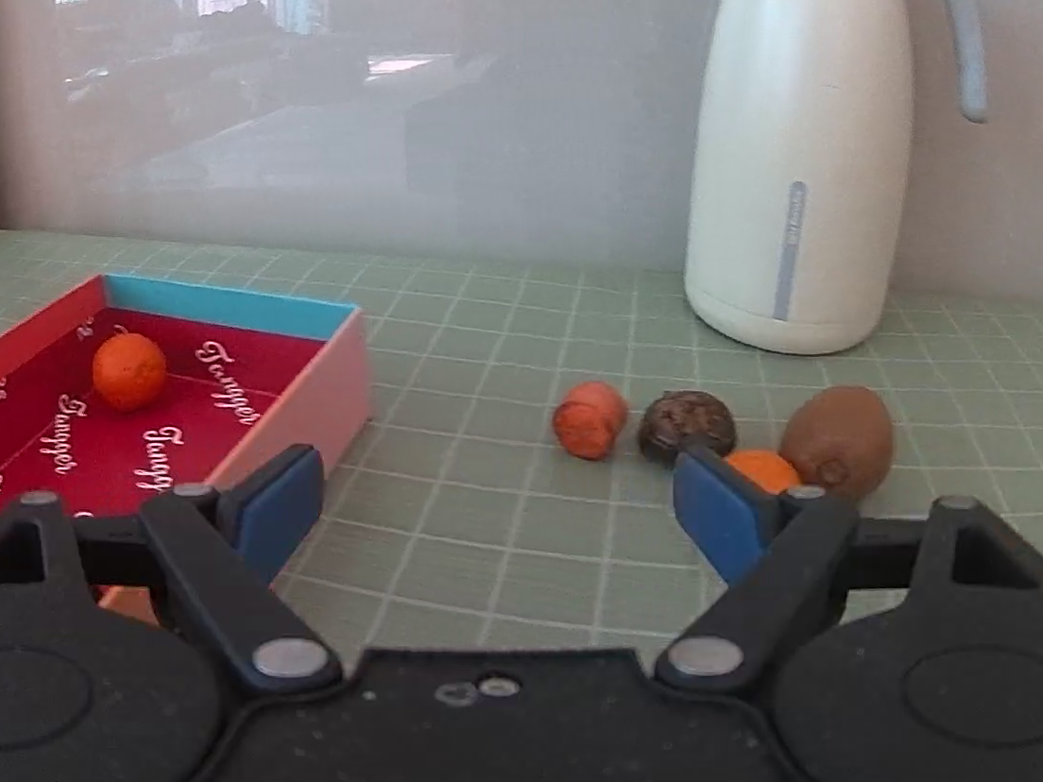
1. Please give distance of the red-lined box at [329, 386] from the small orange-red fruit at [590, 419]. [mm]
104 mm
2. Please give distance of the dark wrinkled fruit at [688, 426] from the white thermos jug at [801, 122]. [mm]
158 mm
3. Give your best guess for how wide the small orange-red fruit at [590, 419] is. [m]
0.028 m
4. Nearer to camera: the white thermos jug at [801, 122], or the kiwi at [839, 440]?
the kiwi
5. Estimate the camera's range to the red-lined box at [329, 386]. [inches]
10.5 in
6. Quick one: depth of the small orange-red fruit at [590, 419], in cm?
27.6 cm
